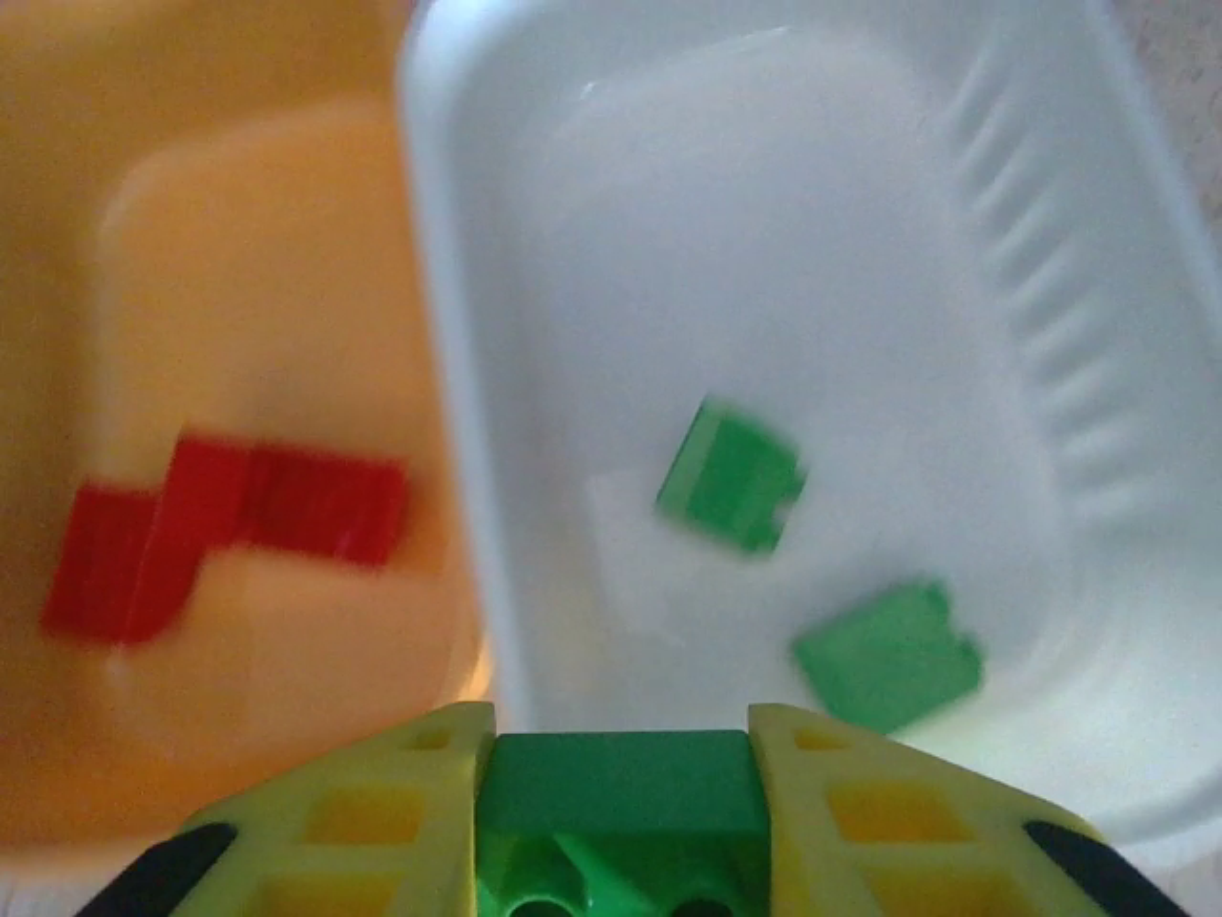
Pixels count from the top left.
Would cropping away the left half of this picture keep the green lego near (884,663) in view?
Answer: yes
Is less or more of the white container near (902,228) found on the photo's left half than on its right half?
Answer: less
